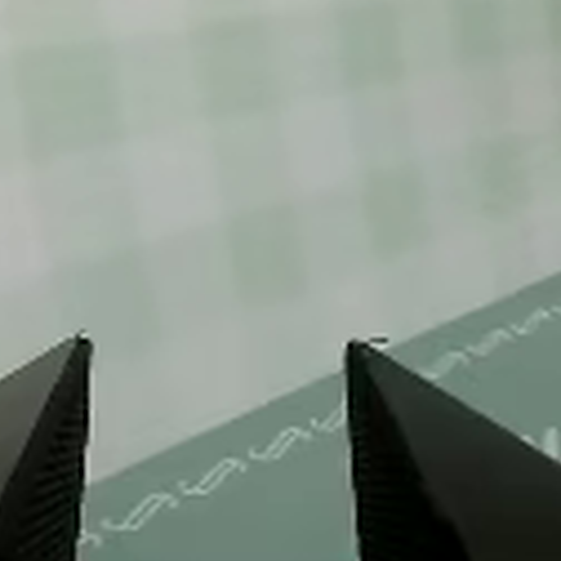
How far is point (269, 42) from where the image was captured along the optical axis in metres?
0.44

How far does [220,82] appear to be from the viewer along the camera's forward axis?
0.43 metres

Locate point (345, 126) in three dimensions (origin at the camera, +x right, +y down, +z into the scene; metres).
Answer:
(0.029, -0.068, 0.472)

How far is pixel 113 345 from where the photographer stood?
0.40m

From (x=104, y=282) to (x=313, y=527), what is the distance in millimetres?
146

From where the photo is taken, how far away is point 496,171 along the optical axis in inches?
21.22

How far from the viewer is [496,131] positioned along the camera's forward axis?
538mm

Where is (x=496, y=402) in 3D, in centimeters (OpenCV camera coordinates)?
(10.6, 6.0, 53.8)

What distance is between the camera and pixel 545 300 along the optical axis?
0.56 m

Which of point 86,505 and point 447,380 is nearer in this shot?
point 86,505

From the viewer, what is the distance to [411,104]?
1.638ft

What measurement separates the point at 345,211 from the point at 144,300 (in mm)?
110

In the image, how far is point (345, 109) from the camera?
1.546 feet

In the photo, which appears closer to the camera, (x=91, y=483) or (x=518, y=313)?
(x=91, y=483)

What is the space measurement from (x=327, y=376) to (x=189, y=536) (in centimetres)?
9.3

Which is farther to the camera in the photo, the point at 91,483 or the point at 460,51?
the point at 460,51

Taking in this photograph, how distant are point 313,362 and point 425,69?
152mm

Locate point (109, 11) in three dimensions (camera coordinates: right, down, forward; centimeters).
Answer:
(-6.4, -10.1, 39.3)

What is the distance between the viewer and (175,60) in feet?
1.35

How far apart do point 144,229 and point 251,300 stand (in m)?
0.06
